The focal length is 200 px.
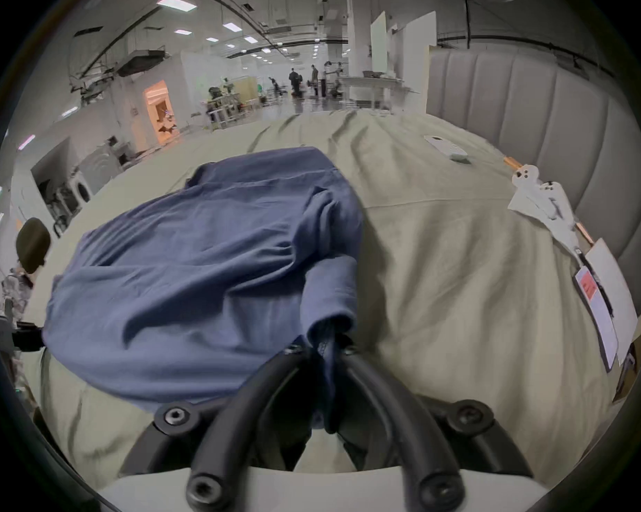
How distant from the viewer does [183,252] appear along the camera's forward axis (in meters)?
0.166

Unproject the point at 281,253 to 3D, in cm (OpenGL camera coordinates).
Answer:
(-2.9, 0.2, -14.5)

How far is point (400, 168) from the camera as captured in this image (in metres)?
0.263

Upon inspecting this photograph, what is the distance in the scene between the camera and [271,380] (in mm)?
65

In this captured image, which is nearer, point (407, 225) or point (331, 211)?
point (331, 211)

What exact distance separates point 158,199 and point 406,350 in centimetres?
38.9

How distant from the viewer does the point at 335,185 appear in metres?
0.206

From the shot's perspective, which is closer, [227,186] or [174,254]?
[174,254]

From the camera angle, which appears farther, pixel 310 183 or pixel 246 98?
pixel 246 98

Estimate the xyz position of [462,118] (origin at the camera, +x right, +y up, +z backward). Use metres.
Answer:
(0.519, 0.507, -0.475)

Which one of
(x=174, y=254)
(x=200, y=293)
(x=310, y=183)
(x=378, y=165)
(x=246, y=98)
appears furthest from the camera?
(x=246, y=98)

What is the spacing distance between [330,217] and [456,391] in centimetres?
15.5

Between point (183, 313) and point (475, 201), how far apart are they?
34.8 cm

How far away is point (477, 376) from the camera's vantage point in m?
0.085

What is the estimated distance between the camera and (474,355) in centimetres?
9.6

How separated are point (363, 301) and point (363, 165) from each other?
218 mm

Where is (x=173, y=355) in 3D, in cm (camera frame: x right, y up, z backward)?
(-10.3, -7.0, -10.2)

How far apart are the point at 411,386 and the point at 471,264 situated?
119mm

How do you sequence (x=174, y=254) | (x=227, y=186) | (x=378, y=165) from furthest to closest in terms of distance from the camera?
(x=378, y=165)
(x=227, y=186)
(x=174, y=254)

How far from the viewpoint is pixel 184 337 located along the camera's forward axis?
113mm

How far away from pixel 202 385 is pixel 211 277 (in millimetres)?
78

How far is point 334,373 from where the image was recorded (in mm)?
83

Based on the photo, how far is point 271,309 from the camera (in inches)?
4.99
